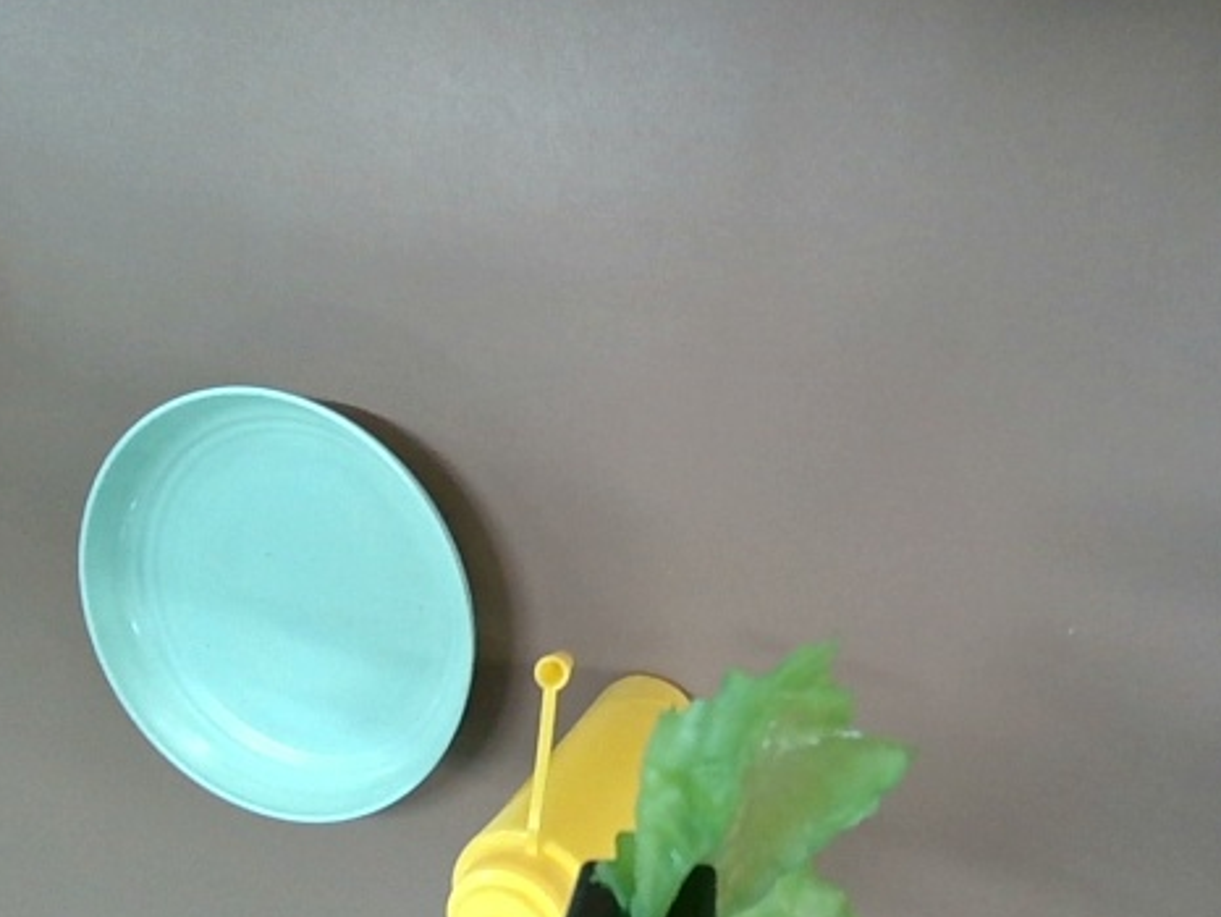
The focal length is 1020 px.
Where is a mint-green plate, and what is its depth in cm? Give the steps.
Position in the image: (279, 611)
Endpoints: (176, 402), (379, 808)
Size in pixels = √((379 − 176)² + (808 − 402)²) = 454 px
Physical size ≈ 19.7 cm
Distance from the camera = focal length × physical size / size in pixels = 1020 × 19.7 / 454 = 44.3 cm
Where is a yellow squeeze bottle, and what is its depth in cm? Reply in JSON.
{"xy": [517, 868], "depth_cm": 29.7}
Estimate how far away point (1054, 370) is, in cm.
36.1
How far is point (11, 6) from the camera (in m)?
0.433
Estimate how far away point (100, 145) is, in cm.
43.8
